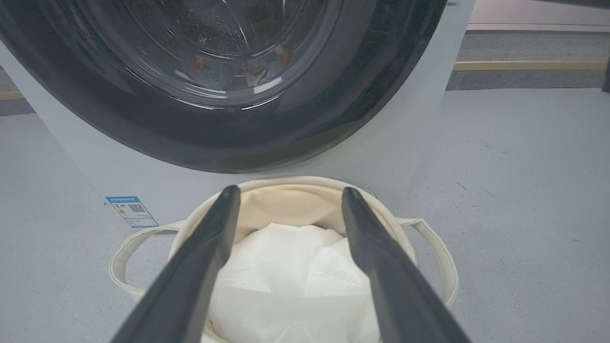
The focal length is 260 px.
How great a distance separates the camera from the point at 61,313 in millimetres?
484

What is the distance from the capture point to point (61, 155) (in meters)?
0.882

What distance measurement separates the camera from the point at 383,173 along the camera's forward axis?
1.542ft

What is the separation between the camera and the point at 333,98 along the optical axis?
0.320 meters

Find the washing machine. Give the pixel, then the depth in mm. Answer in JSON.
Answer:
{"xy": [394, 140], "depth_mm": 414}

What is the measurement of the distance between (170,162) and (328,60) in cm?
27.1

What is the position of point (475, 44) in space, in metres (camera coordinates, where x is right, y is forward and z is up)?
(0.752, 1.086, 0.558)

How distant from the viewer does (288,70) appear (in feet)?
1.139

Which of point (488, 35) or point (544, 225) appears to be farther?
point (488, 35)

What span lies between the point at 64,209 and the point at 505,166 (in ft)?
4.213

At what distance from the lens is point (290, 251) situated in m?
0.436

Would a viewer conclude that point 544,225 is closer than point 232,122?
No

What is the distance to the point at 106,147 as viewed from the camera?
0.402 m

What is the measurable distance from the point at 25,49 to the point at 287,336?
17.97 inches

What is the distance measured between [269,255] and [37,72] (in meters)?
0.395

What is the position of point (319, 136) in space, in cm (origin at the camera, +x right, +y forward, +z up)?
(2.0, 34.8, 4.9)

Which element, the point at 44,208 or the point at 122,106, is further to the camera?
the point at 44,208

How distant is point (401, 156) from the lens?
1.446ft
